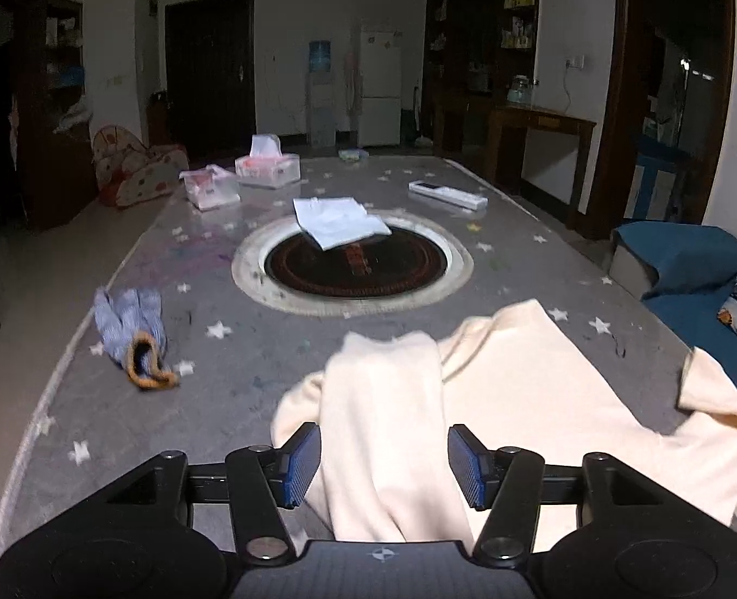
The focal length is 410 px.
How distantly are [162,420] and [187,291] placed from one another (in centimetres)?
20.8

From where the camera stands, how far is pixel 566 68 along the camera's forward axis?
221.4cm

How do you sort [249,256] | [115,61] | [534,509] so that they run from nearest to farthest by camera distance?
[534,509]
[249,256]
[115,61]

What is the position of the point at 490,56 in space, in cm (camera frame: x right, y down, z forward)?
(110.7, -230.8, 318.0)

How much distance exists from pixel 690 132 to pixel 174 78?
5.410 m

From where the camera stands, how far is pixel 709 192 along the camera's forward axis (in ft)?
4.553

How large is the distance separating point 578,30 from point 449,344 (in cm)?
279.9

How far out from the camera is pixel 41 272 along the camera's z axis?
2058 mm

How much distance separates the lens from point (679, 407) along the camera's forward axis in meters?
0.287

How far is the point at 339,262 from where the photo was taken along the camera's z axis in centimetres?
52.7

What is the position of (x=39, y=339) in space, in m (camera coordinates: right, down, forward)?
(-1.604, 0.149, 1.470)

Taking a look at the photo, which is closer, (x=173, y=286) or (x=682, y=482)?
(x=682, y=482)

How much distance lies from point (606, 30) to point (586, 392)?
2.604m

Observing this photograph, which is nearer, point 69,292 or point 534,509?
point 534,509

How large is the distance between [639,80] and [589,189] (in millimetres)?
852

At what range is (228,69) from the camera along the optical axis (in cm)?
397.3

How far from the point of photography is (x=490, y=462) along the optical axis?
0.319ft

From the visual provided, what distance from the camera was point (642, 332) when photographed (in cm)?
39.2

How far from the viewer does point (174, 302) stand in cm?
43.8

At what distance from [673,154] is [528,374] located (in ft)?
11.369

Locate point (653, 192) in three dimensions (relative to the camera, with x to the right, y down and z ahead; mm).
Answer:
(2241, -912, 2555)

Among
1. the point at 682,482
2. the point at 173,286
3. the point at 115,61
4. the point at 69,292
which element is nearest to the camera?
the point at 682,482

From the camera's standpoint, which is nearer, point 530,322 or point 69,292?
point 530,322
